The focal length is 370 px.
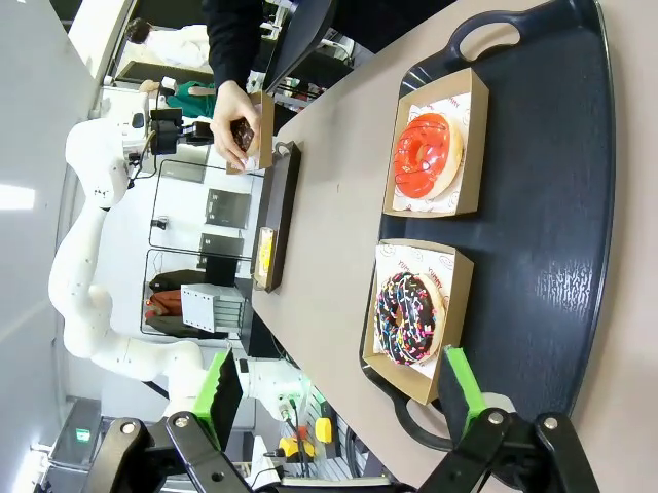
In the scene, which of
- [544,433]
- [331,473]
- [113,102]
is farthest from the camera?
[113,102]

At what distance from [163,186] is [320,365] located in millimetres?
4292

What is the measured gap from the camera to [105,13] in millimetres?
3319

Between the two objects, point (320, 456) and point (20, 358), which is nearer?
point (320, 456)

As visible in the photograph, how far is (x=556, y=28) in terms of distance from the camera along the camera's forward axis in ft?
0.79

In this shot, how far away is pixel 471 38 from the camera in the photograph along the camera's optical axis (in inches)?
13.46

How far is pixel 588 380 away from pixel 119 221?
15.608ft

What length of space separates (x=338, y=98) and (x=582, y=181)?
0.59m

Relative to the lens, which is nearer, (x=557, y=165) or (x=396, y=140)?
(x=557, y=165)

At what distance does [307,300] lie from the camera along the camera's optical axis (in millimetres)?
730

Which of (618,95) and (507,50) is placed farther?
(507,50)

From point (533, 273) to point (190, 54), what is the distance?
2.64 metres

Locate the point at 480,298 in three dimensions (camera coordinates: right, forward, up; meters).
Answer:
(0.135, 0.315, -0.039)

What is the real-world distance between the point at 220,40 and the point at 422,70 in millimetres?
420

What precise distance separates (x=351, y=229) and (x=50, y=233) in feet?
13.42

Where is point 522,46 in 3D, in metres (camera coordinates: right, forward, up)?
(0.183, 0.282, 0.198)

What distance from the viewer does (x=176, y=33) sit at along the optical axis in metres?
2.15

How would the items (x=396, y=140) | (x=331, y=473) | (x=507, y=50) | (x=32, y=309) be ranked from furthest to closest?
(x=32, y=309), (x=331, y=473), (x=396, y=140), (x=507, y=50)

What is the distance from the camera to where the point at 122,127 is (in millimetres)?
583

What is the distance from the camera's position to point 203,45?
216.6cm

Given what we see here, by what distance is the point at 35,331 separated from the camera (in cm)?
291.3

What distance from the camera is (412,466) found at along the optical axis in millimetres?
367

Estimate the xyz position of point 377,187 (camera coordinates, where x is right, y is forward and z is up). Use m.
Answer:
(0.068, 0.526, 0.097)
